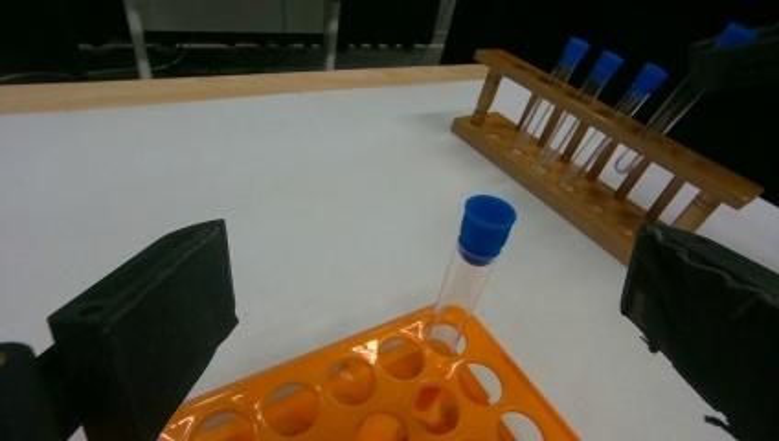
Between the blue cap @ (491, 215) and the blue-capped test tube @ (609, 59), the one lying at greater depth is the blue-capped test tube.
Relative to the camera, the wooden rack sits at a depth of 0.34 metres.
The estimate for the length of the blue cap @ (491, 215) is 0.02 metres.
